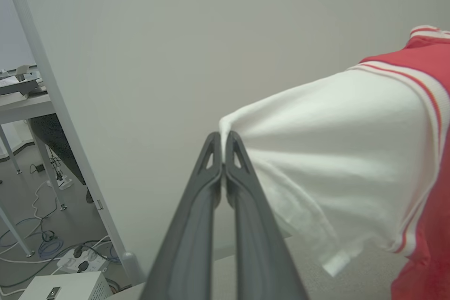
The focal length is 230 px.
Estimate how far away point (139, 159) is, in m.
0.610
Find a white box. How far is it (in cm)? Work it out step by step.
Pixel: (64, 287)
Edge pixels: (28, 286), (109, 286)
Span in pixels = 109 - 28 = 81 px
Physical span ≈ 27.2 cm
Distance from the camera = focal length * physical span / span in pixels = 230 * 27.2 / 81 = 77.2 cm
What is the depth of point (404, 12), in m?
0.574
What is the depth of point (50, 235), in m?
1.219
